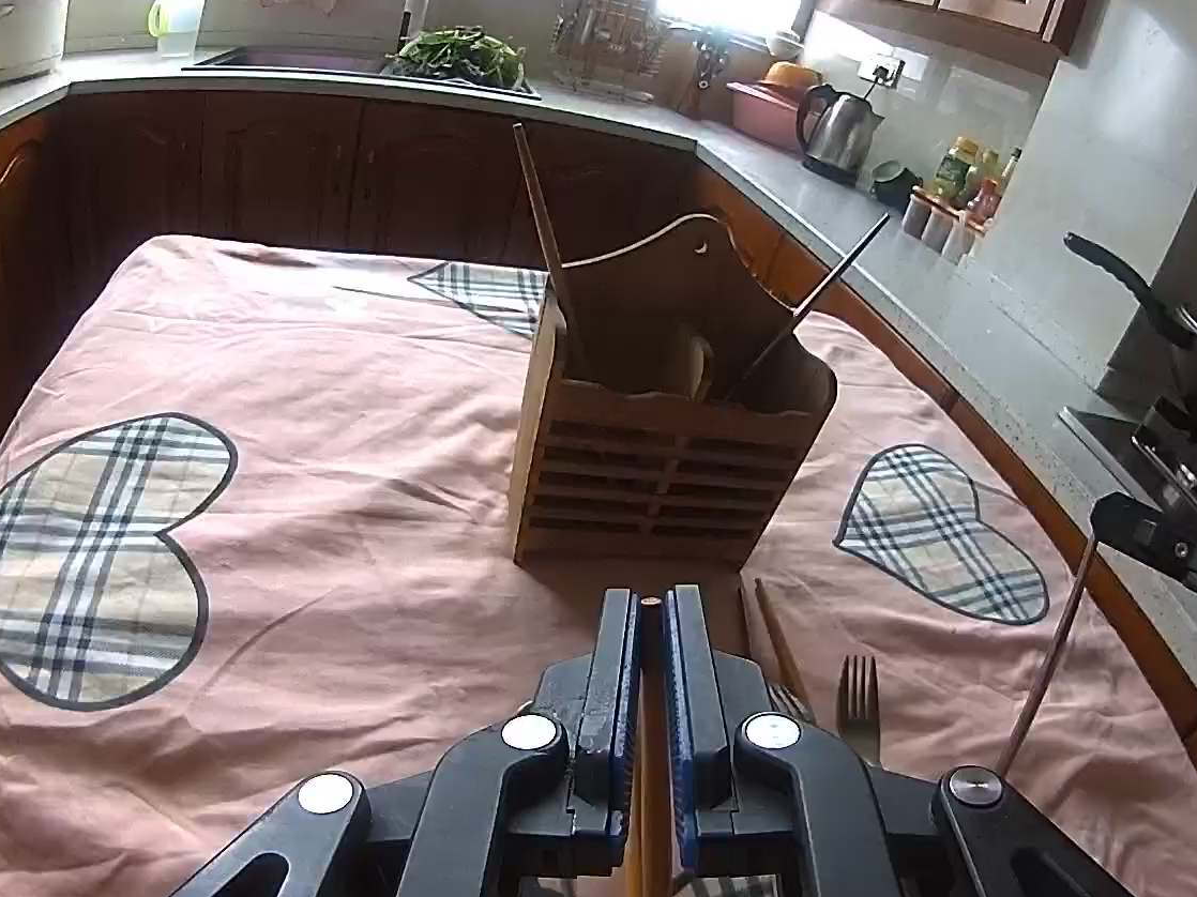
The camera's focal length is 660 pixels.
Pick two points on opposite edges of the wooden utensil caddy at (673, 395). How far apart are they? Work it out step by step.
True size: about 18.3 cm
Opposite edges: (670, 556), (678, 219)
Apparent size = sqrt((678 - 670)^2 + (556 - 219)^2) = 337 px
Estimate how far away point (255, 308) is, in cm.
45.6
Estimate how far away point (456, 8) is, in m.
1.441
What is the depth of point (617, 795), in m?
0.071
